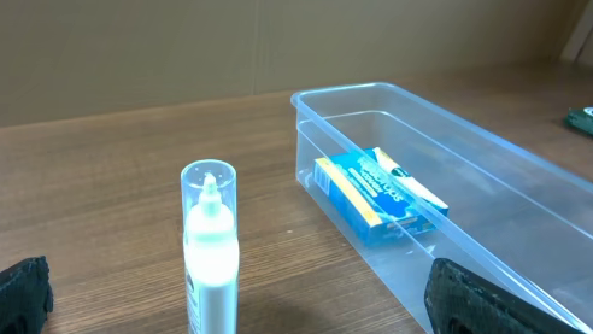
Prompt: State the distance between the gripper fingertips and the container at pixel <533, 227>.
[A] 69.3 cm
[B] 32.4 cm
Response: B

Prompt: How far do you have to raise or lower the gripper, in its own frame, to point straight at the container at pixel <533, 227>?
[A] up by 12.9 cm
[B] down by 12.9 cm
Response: B

